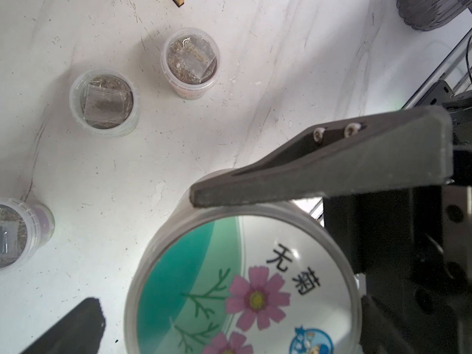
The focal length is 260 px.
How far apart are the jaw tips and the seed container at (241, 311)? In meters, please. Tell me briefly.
The gap between the jaw tips and the seed container at (241, 311) is about 0.009 m.

